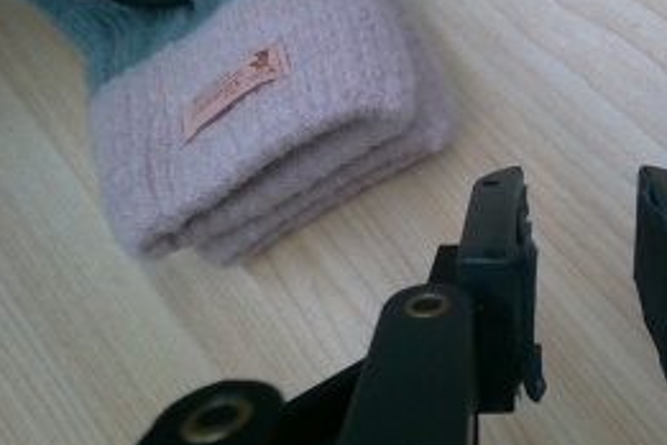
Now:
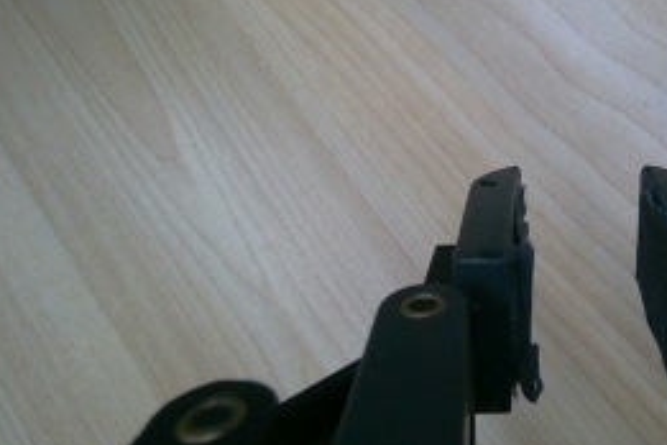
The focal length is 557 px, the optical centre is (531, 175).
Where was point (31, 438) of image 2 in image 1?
[52, 353]
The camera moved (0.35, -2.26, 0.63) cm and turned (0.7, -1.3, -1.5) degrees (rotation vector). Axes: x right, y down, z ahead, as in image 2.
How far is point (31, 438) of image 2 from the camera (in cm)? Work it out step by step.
Match in image 1: (52, 353)
Lens distortion: small
Corrected for the turn = (52, 353) rotated by (-0.7, 1.3, 1.5) degrees = (67, 345)
Shift in y = 345 - 438 = -93 px
Pixels from centre = 345 - 175 = 170 px
Depth = (focal length * move down - pixels from centre * move ahead) / shift = (557 * (-2.26) - 170 * 0.63) / (-93) = (-1258.82 - 107.1) / (-93) = -1365.92 / (-93) = 14.7 cm
